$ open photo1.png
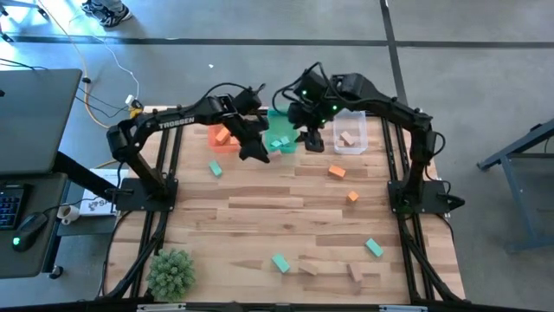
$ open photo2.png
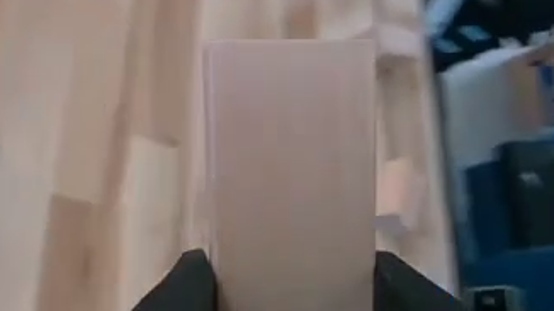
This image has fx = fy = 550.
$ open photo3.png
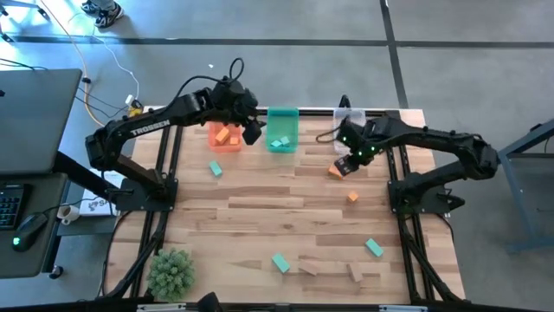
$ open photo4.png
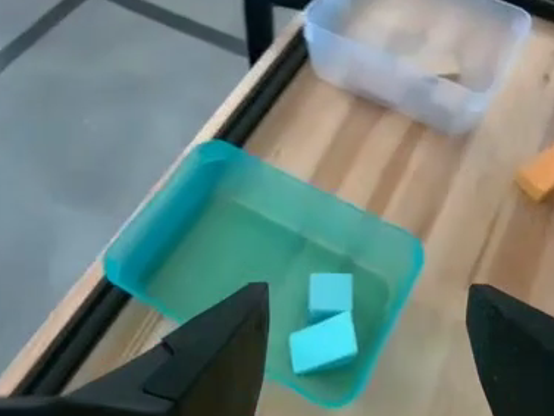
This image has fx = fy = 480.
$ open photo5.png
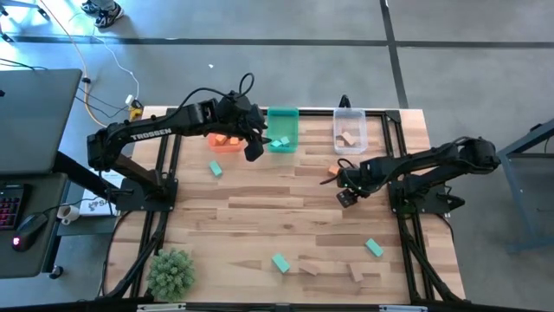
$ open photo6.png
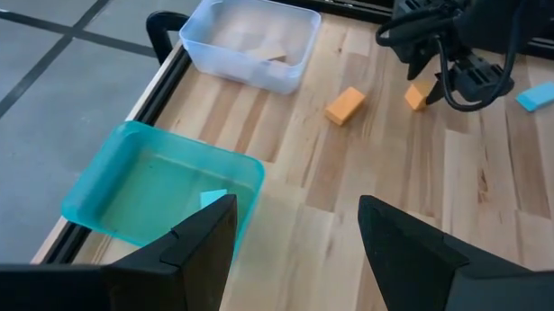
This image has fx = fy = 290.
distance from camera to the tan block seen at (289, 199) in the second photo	9.9 centimeters
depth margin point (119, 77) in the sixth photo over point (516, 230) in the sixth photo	119.3 centimeters
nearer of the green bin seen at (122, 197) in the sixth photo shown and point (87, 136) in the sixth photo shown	the green bin seen at (122, 197) in the sixth photo shown
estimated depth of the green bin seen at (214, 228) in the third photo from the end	39.5 centimeters
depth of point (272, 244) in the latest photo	34.0 centimeters
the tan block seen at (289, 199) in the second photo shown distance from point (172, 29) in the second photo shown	30.5 centimeters
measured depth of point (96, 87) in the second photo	32.2 centimeters
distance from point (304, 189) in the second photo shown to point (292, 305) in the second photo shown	2.1 centimeters
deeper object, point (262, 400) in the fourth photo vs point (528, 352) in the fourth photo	point (262, 400) in the fourth photo
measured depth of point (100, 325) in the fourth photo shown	35.5 centimeters
